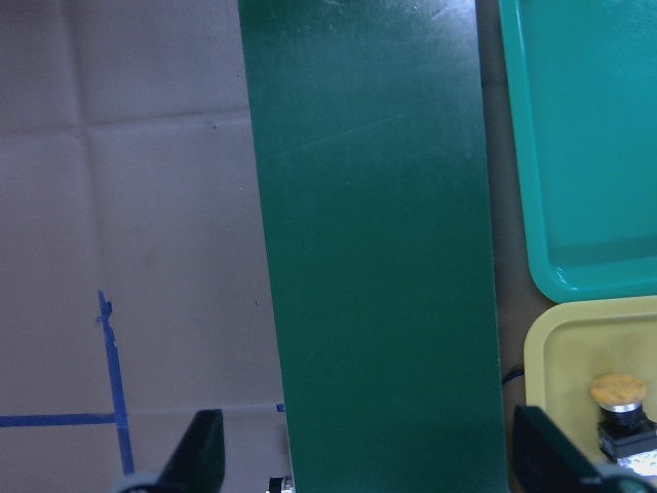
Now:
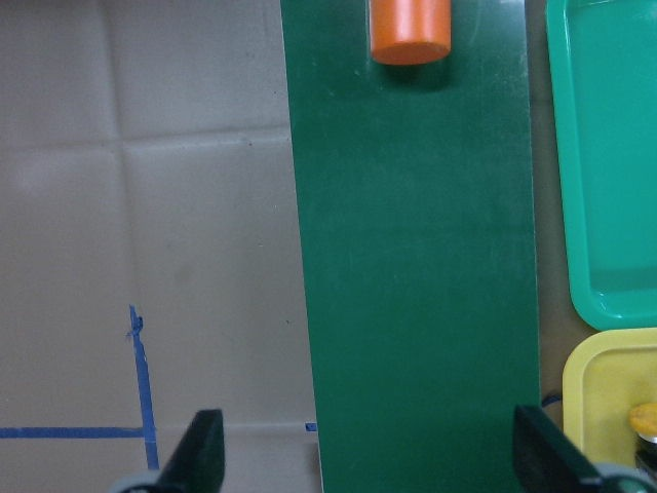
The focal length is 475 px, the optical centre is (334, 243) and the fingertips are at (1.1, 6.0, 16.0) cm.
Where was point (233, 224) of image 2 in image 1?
[199, 207]
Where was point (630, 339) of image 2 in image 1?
[588, 311]
